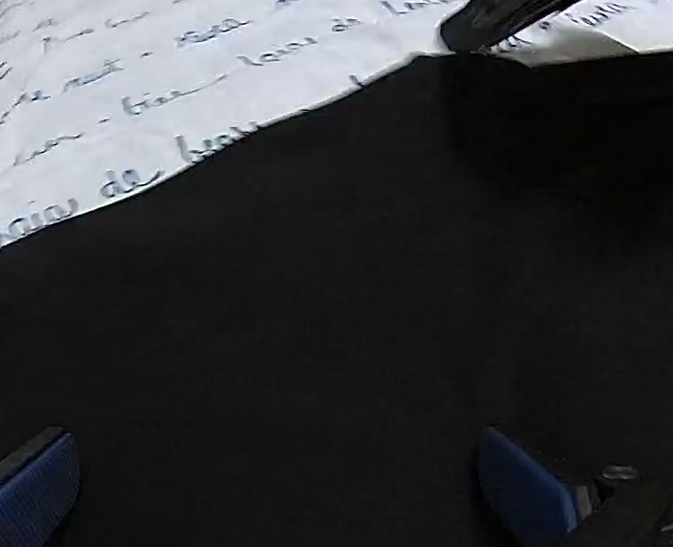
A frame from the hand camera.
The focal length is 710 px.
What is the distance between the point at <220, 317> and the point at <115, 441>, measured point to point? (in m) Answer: That's roughly 0.044 m.
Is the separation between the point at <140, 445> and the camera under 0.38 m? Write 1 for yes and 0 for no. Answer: 1
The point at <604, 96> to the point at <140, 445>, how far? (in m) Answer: About 0.189 m.
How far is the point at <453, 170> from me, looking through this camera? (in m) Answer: Estimated at 0.215 m.
